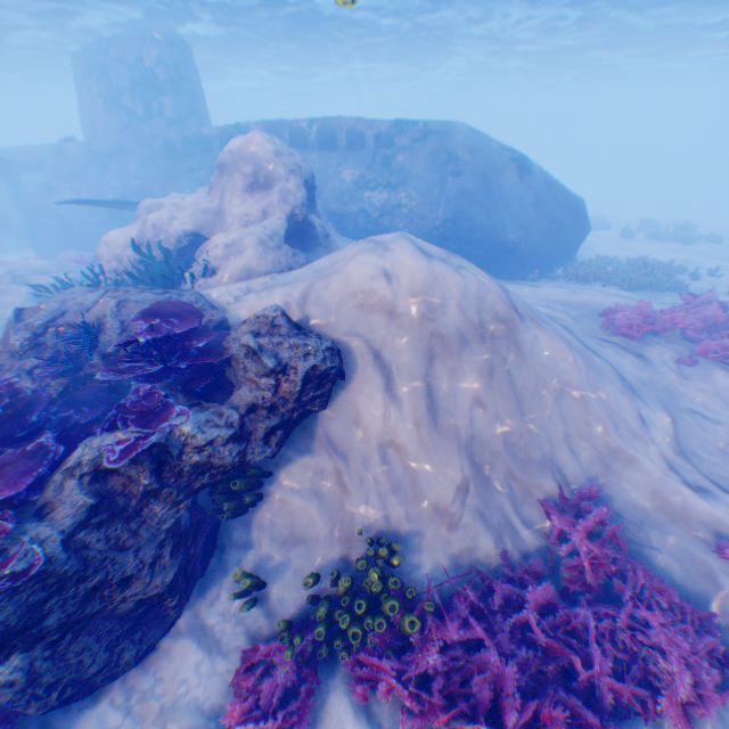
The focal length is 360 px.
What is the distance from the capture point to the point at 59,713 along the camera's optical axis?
4.25 meters

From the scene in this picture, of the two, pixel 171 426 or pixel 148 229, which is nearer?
pixel 171 426

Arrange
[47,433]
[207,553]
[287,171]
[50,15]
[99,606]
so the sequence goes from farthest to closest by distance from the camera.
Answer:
[50,15] → [287,171] → [207,553] → [47,433] → [99,606]

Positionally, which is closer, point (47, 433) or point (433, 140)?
point (47, 433)

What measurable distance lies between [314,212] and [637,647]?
40.5 ft

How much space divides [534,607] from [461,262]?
5530 millimetres

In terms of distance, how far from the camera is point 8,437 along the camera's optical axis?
511 centimetres

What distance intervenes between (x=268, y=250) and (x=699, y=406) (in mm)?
10558

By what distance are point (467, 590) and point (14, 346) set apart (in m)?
8.55

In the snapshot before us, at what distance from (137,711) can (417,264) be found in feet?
23.0

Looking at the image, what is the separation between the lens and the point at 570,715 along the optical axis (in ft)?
13.6

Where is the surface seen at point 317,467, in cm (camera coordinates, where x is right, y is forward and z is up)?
(-74, 567, -160)

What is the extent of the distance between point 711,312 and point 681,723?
9961mm

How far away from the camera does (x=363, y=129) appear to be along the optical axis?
615 inches

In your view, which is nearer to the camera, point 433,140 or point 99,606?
point 99,606

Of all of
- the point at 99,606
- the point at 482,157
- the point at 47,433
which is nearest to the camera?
the point at 99,606

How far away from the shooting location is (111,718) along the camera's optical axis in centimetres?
423

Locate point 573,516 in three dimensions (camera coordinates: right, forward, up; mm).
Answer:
(3409, 5945, -2480)

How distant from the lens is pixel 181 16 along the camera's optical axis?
22.6 meters

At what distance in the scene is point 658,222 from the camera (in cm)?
3034

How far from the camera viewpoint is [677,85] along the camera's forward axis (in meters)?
51.7

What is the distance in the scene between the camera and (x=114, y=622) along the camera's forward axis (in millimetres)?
4441

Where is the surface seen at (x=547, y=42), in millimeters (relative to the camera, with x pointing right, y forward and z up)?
(14671, 29250, 25822)
